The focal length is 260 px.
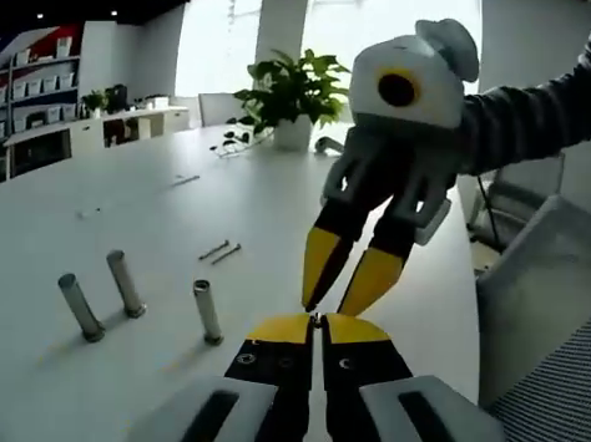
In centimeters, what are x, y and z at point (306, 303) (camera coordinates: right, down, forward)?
(0.6, 4.6, 14.4)

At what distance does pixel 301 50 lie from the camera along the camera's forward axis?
2395 mm

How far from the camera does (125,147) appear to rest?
83.1 cm

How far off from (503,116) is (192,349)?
0.372m

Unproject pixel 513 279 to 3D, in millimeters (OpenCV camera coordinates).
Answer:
(258, 78, 233)

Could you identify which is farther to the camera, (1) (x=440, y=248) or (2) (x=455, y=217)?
(2) (x=455, y=217)

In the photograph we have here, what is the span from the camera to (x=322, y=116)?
2.837ft

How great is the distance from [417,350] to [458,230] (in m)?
0.309

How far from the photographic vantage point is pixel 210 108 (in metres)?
1.566

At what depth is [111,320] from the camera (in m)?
0.201

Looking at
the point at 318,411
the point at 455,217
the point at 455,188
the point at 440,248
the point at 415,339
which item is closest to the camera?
the point at 318,411

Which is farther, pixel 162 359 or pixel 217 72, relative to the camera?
pixel 217 72

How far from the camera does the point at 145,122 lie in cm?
290.9

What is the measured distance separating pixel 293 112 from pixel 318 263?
0.732m

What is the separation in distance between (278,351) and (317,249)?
7.8cm

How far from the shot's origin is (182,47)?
3.462m

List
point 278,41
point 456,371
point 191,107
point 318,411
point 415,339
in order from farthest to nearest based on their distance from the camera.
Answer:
point 191,107 → point 278,41 → point 415,339 → point 456,371 → point 318,411

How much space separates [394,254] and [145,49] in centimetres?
603.0

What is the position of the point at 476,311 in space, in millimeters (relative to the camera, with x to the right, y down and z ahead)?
(208, 112, 243)

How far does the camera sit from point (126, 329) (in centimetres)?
19.8

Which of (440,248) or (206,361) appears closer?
(206,361)

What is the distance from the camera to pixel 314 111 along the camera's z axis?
31.07 inches

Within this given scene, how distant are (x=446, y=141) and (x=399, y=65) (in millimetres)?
57
